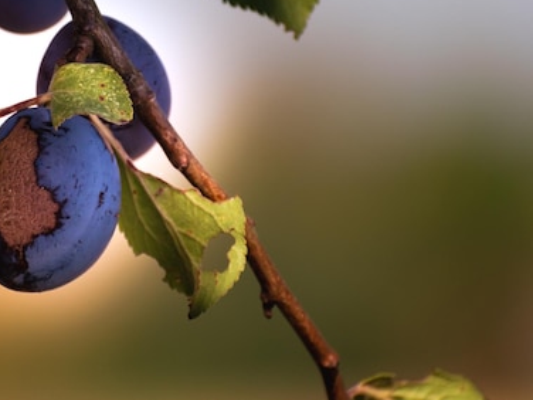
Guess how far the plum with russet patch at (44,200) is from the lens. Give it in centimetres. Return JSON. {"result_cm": 40.4}
